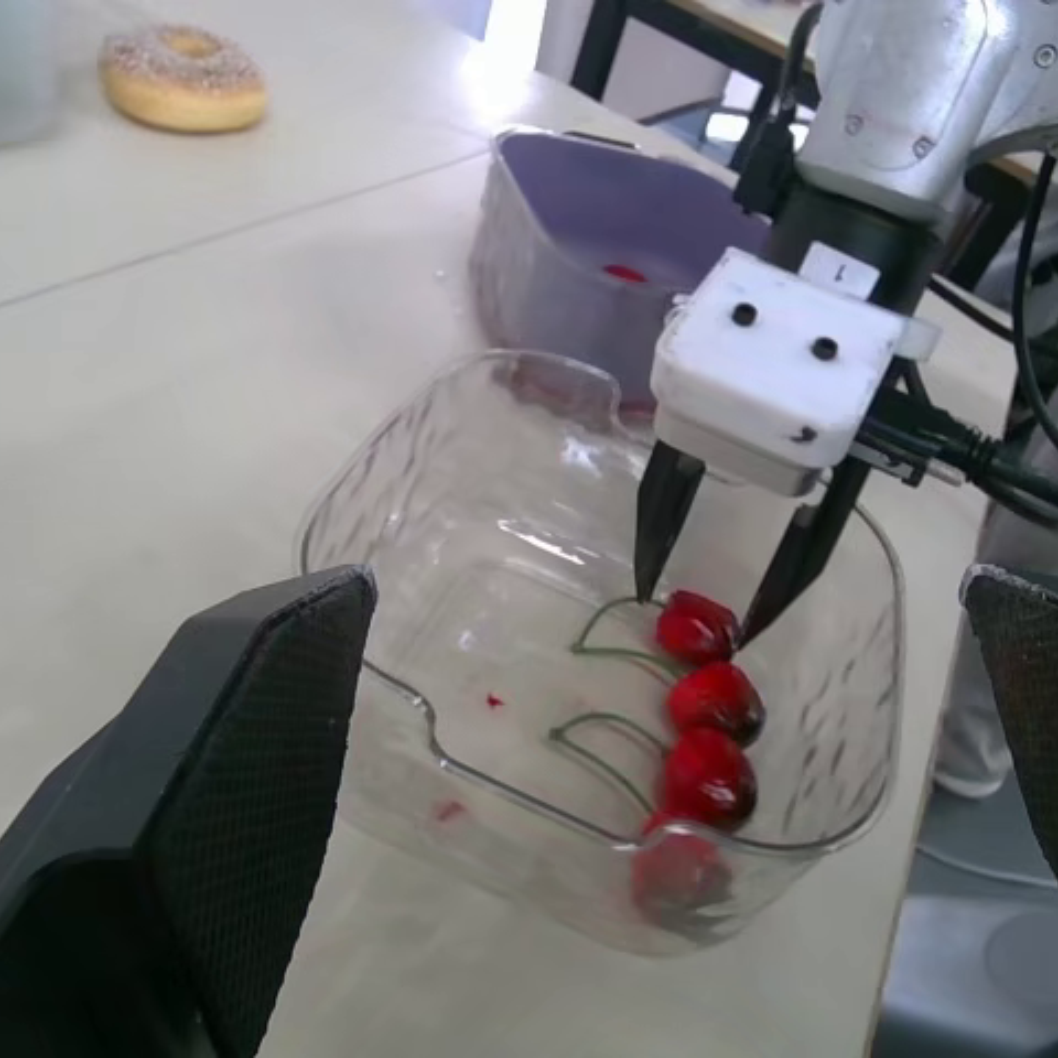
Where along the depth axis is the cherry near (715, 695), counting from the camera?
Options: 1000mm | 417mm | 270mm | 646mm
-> 270mm
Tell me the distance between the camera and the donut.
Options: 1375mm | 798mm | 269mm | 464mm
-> 464mm
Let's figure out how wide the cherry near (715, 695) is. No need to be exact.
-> 29mm.
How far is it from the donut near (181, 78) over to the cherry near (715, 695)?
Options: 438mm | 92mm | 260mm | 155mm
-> 438mm
